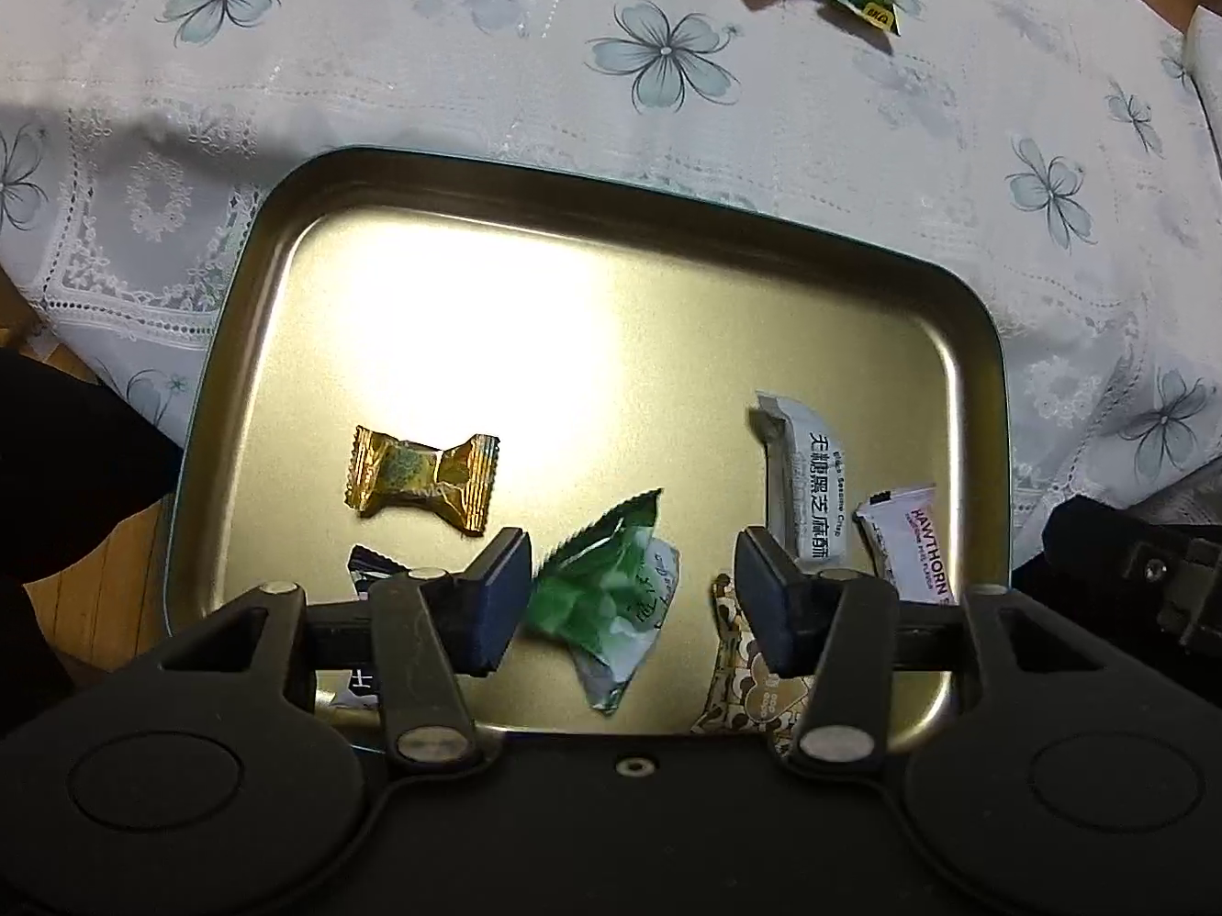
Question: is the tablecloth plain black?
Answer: no, white with flowers

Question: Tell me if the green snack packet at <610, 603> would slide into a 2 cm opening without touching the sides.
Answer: Nope

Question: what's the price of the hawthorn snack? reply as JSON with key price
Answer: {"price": "can't tell from the photo"}

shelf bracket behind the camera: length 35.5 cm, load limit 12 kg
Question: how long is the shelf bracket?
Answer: 35.5 cm

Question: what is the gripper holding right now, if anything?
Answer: nothing clearly gripped, jaws are open

